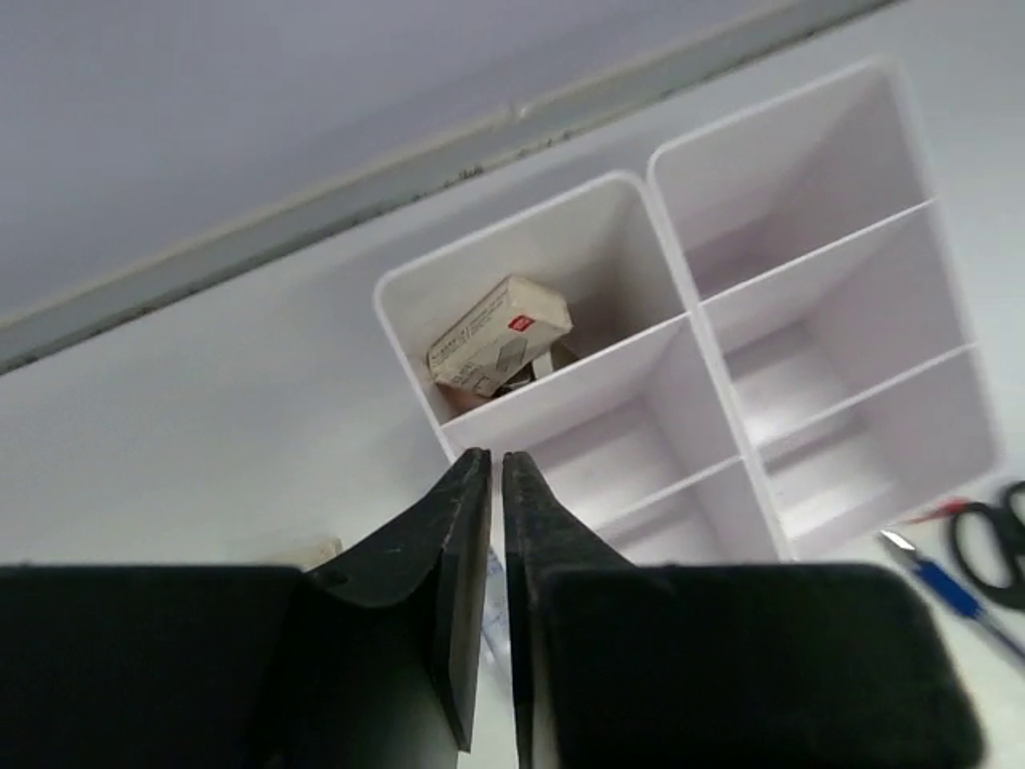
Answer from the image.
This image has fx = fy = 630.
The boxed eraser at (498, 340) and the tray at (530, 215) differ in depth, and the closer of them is the tray.
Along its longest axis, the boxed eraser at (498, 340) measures 59 millimetres.
